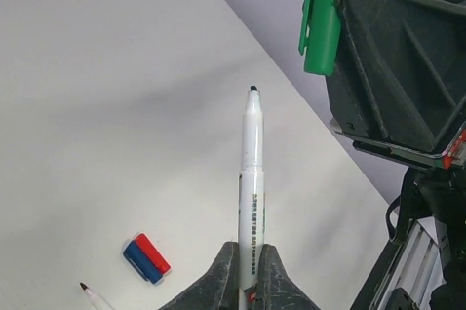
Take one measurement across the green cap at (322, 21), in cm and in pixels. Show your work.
Physical size ≈ 1.3 cm
Opposite edges: (303, 18), (339, 24)
Size in pixels = √((339 − 303)² + (24 − 18)²) = 36 px
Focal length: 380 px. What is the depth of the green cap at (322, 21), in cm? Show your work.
Distance from the camera = focal length × physical size / size in pixels = 380 × 1.3 / 36 = 13.7 cm
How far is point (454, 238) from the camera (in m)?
0.285
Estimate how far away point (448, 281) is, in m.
0.306
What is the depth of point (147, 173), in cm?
38.5
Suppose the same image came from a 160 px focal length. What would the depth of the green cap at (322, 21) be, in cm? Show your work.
Distance from the camera = focal length × physical size / size in pixels = 160 × 1.3 / 36 = 5.8 cm
